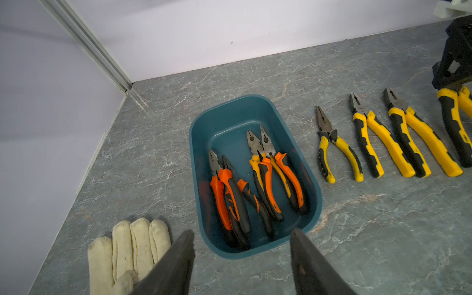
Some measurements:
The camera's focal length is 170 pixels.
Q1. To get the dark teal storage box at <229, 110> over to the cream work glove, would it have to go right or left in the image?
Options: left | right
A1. left

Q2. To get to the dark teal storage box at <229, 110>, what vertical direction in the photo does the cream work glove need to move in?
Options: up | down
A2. up

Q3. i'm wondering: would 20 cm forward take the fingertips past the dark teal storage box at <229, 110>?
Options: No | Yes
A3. No

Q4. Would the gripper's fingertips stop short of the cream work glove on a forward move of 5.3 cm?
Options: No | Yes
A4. Yes

